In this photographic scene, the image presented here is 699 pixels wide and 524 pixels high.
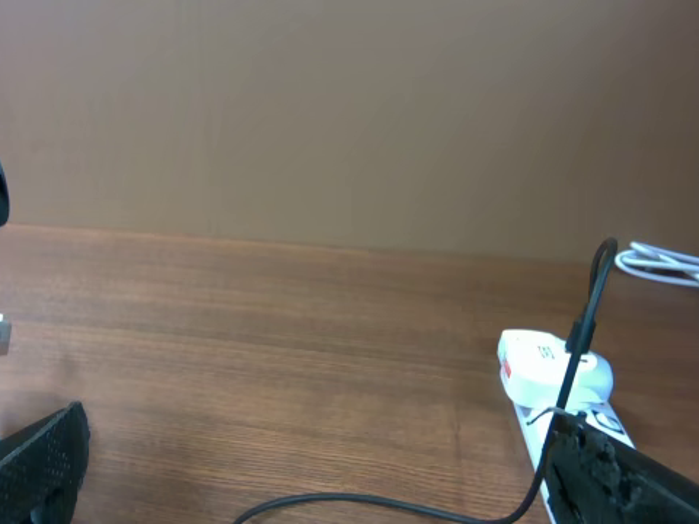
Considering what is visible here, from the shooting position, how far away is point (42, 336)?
41.9 cm

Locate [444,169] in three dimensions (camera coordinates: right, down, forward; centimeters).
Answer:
(11.6, -11.4, 58.9)

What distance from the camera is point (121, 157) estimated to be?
60.4cm

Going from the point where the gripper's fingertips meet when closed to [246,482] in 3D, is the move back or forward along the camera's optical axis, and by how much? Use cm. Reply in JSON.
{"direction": "forward", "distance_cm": 20.3}

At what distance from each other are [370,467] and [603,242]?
454 millimetres

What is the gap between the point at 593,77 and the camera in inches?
21.08

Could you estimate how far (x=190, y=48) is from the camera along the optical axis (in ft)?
1.776

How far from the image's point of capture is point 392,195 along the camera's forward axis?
23.88 inches

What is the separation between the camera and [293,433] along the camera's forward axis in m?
0.337

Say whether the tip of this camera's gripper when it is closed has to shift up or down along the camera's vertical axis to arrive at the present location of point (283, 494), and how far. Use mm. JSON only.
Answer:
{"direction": "down", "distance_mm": 110}

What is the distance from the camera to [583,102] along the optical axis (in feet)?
1.795

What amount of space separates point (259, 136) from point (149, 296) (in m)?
0.237

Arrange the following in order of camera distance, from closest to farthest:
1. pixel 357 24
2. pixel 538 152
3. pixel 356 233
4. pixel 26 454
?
1. pixel 26 454
2. pixel 357 24
3. pixel 538 152
4. pixel 356 233

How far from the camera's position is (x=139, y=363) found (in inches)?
15.57

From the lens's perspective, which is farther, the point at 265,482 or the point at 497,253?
the point at 497,253

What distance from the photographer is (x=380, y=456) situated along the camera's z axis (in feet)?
1.062

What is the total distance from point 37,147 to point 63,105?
76 mm

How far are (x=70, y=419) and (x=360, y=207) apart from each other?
1.785ft

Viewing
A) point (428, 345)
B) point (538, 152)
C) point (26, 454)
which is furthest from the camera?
point (538, 152)

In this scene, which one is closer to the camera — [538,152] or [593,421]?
[593,421]

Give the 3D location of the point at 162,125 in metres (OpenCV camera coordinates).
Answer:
(-0.238, -0.173, 0.583)

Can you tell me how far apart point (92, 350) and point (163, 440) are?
0.138 meters

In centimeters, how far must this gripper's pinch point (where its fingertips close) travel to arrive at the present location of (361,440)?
25.9

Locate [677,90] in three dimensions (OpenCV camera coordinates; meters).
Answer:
(0.358, -0.187, 0.537)

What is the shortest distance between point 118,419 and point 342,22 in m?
0.456

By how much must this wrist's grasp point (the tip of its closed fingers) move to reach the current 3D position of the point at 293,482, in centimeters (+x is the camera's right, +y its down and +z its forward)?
(-2.9, 10.7, 20.6)

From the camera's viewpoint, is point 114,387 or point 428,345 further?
point 428,345
